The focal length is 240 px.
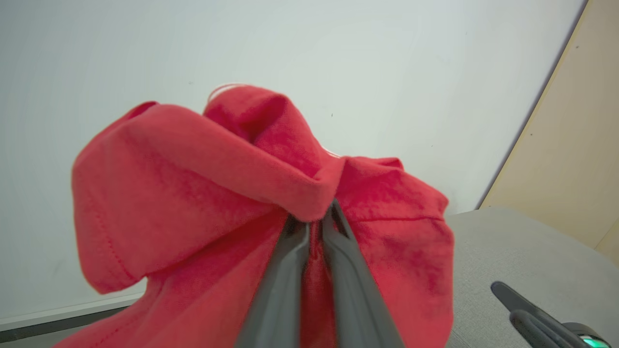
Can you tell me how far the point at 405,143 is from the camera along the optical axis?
0.878m

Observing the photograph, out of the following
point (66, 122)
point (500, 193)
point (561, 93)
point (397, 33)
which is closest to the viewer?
point (66, 122)

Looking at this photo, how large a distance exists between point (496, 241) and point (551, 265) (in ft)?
0.457

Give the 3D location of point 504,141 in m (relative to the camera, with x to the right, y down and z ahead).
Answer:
(1.157, -0.256, 1.369)

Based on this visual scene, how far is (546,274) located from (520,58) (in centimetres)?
101.2

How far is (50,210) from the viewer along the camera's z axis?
0.417 m

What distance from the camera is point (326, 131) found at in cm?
67.3

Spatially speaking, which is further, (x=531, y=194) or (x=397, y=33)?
(x=531, y=194)

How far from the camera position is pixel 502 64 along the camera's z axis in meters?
0.987

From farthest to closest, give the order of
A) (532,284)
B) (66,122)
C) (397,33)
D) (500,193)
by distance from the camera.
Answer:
1. (500,193)
2. (397,33)
3. (532,284)
4. (66,122)

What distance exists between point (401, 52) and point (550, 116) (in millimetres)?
1246

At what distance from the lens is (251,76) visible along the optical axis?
50.5 centimetres

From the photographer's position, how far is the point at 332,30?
551 mm

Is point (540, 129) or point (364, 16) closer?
point (364, 16)

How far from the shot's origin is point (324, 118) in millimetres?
647

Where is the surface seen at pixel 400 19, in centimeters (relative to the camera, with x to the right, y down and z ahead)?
(24.7, -45.3, 63.1)

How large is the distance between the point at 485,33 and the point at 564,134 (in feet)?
2.919

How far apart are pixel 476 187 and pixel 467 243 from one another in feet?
3.188

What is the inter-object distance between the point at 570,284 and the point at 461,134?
27.52 inches

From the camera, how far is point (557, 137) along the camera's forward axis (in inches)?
49.34

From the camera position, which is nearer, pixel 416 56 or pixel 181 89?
pixel 181 89

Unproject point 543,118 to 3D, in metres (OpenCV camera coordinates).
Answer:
(1.346, -0.383, 1.300)

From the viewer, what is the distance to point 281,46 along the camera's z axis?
1.667 ft
